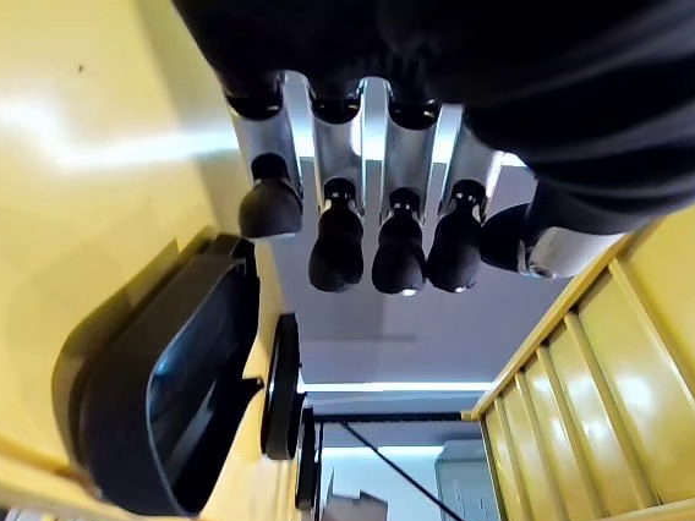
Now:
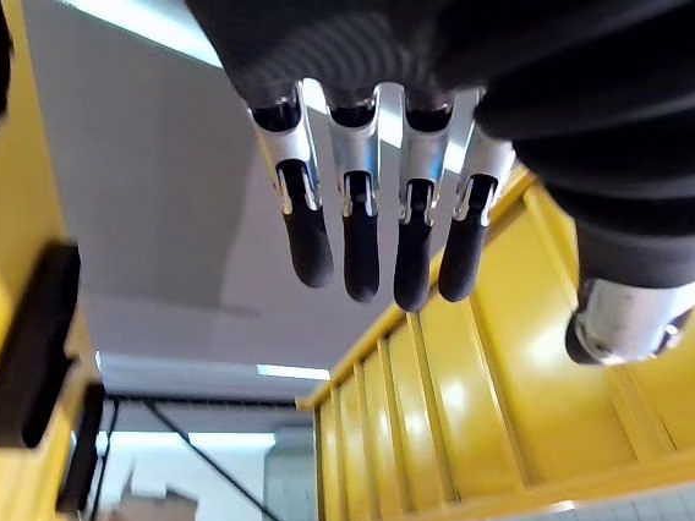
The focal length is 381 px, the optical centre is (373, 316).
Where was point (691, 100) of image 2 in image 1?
on the gripper
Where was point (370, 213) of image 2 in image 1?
moved
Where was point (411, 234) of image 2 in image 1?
moved
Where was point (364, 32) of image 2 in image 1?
moved
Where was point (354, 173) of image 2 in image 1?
moved
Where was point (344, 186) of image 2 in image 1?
moved
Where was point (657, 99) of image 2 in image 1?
on the gripper
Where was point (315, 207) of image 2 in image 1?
moved
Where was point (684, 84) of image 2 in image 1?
on the gripper
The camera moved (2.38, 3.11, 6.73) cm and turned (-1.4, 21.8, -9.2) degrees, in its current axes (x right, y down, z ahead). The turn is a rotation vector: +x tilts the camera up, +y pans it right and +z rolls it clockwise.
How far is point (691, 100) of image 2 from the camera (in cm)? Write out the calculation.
Match in image 1: it moves with the camera, so can't triangulate
Depth by eye: about 4.5 cm
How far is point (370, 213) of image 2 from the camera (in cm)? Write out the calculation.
Match in image 1: it moved, so can't triangulate
Depth by eye: about 14.8 cm
